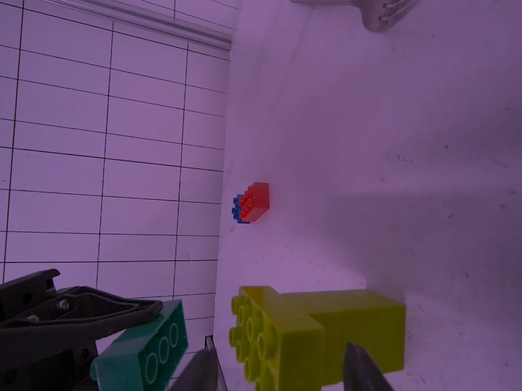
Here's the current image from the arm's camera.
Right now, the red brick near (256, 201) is 25.5 cm from the gripper tips.
